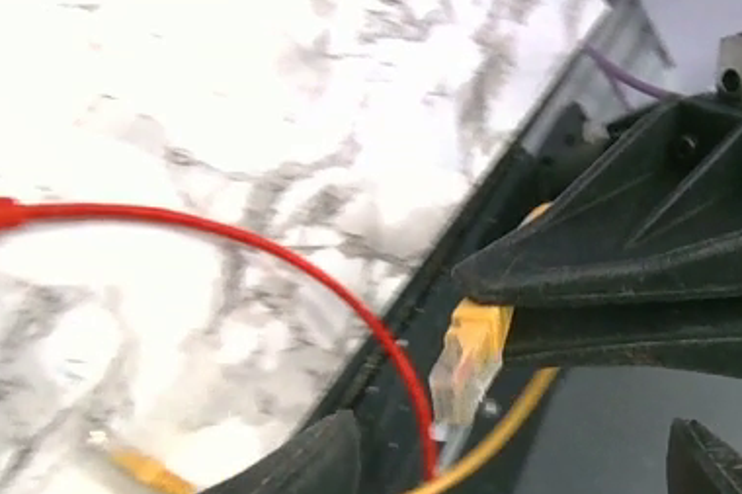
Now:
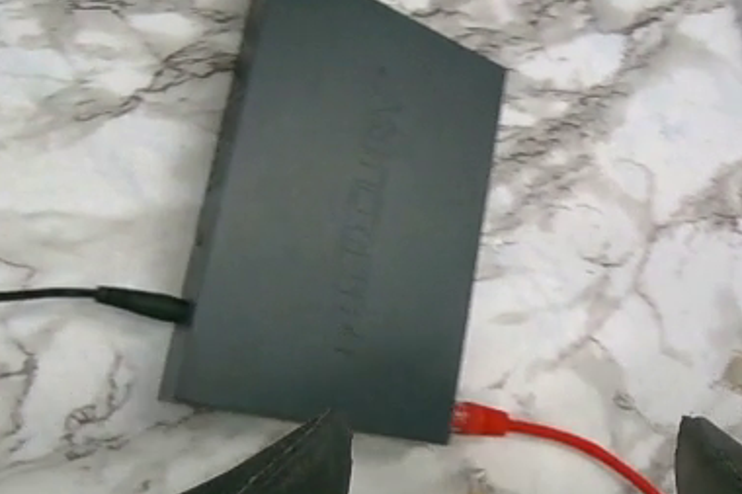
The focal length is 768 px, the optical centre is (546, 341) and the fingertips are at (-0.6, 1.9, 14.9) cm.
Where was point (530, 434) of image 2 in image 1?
[63, 216]
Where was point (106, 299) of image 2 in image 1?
out of view
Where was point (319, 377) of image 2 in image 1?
out of view
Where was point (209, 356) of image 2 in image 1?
out of view
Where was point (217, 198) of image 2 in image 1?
out of view
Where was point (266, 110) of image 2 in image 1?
out of view
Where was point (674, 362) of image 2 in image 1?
[229, 102]
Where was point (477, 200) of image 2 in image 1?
out of view
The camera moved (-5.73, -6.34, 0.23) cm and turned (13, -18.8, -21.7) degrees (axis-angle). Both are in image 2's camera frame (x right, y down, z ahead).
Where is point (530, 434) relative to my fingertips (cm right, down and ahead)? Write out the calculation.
Match in image 1: (63, 216)
Lens distortion: small
Corrected for the turn = (63, 216) rotated by (-13, 18.8, 21.7) degrees = (403, 292)
Disparity in y = 292 − 434 = -142 px
Pixels from centre = 292 − 341 = -49 px
Depth = (focal length × move down − pixels from centre × move ahead) / disparity = (768 × (-6.34) − (-49) × 0.23) / (-142) = (-4869.12 − (-11.27)) / (-142) = -4857.85 / (-142) = 34.2 cm
Right of the camera = (x − centre x) × depth / focal length = (530 − 546) × 34.2 / 768 = -0.7 cm
Down from the camera = (y − centre y) × depth / focal length = (434 − 341) × 34.2 / 768 = 4.1 cm
From the fingertips = (right, down, depth) − fingertips = (-0.7, 4.1, 34.2) − (-0.6, 1.9, 14.9) = (-0.1, 2.2, 19.3) cm
Between the fingers? no
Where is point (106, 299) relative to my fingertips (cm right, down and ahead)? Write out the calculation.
Match in image 1: out of view, so can't triangulate
Depth ≈ 23.2 cm
Right of the camera = (x − centre x) × depth / focal length = (106 − 546) × 23.2 / 768 = -13.3 cm
Down from the camera = (y − centre y) × depth / focal length = (299 − 341) × 23.2 / 768 = -1.3 cm
From the fingertips = (right, down, depth) − fingertips = (-13.3, -1.3, 23.2) − (-0.6, 1.9, 14.9) = (-12.7, -3.2, 8.3) cm
Between the fingers? no
